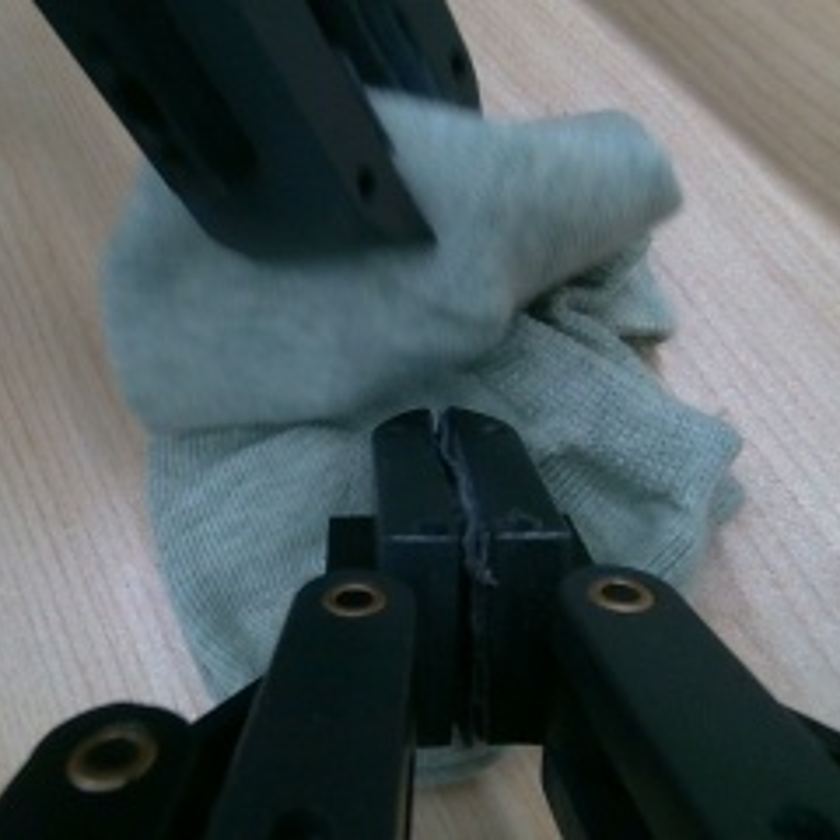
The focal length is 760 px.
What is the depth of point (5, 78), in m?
0.168
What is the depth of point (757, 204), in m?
0.126
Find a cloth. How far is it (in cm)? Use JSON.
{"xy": [442, 323], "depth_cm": 7.8}
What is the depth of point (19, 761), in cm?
11.1
